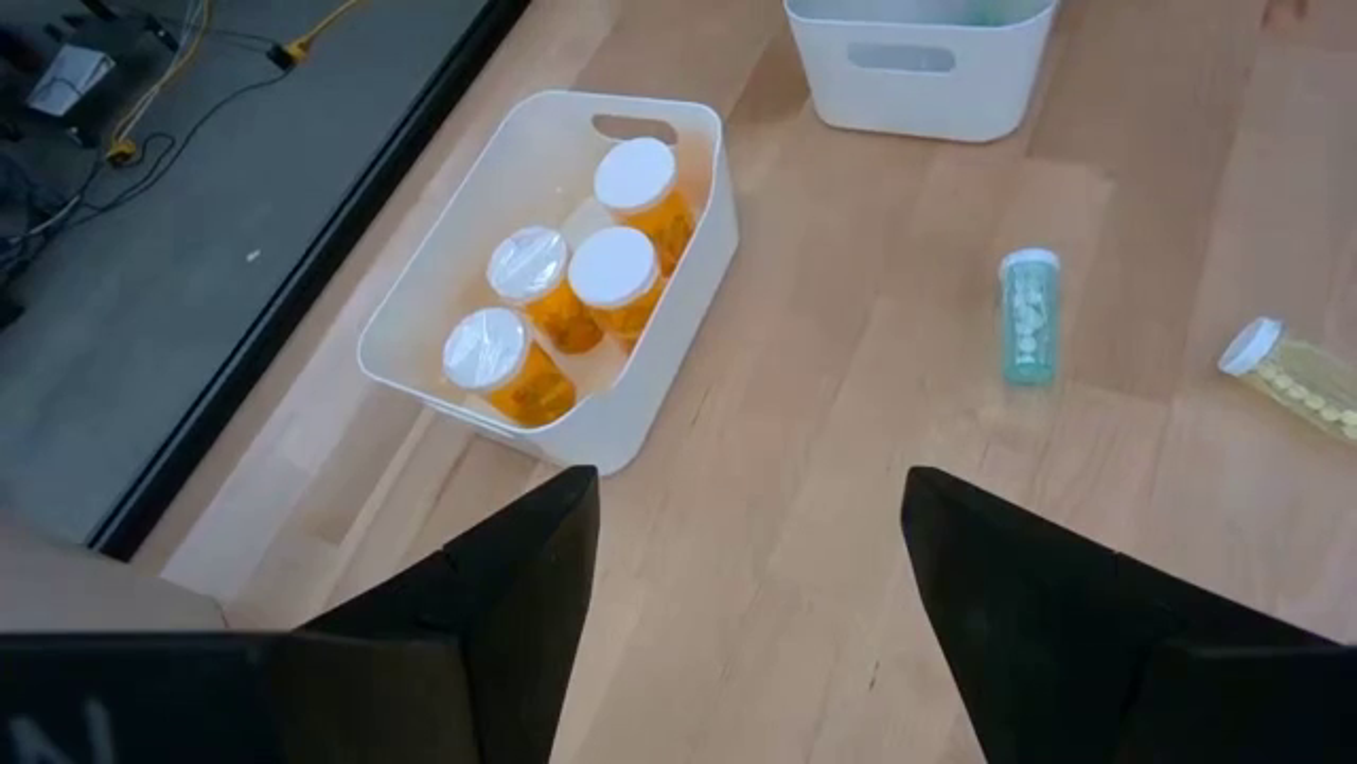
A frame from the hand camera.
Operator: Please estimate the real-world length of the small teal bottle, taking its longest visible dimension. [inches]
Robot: 2.6
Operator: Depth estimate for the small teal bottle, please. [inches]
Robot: 13.1
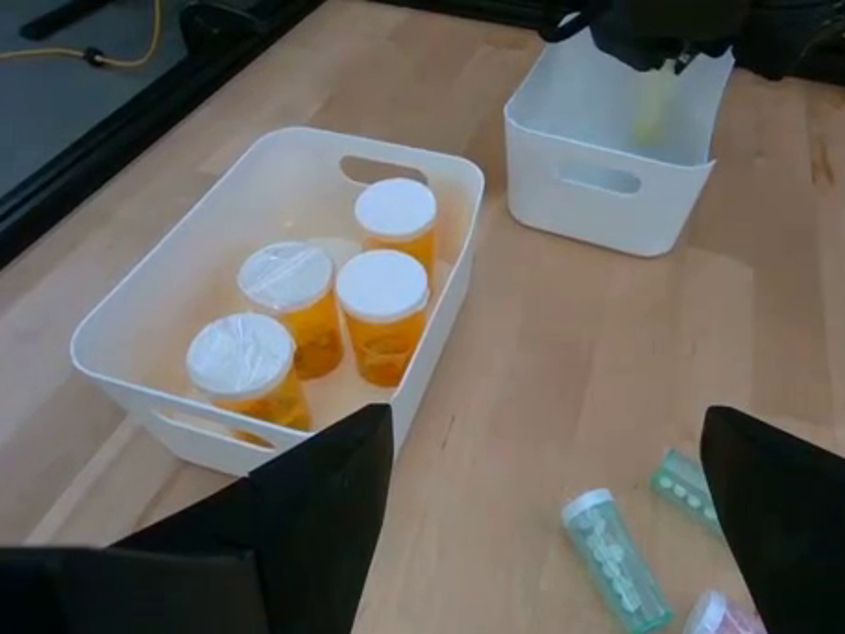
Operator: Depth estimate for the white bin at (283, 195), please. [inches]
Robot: 14.7
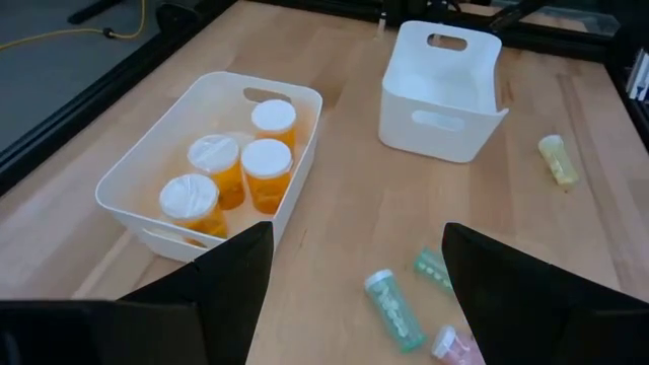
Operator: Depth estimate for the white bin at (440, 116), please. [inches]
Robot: 14.7
